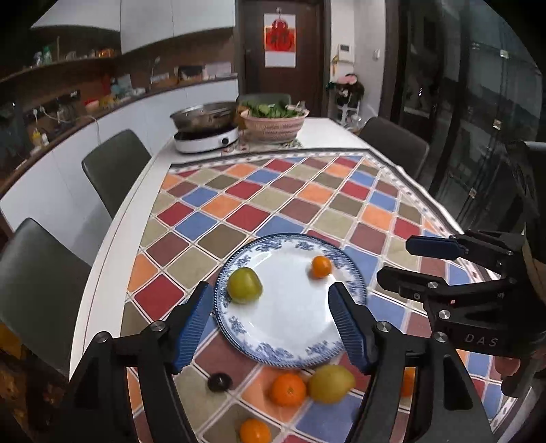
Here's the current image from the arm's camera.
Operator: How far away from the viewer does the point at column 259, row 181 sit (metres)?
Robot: 0.519
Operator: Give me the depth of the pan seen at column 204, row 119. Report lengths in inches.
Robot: 23.3
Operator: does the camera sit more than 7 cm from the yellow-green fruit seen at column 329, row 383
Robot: Yes
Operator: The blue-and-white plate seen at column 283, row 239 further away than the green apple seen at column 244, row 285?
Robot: Yes
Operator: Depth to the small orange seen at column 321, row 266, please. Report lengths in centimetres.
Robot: 29.6
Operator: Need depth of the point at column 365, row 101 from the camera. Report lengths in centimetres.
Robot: 163.0
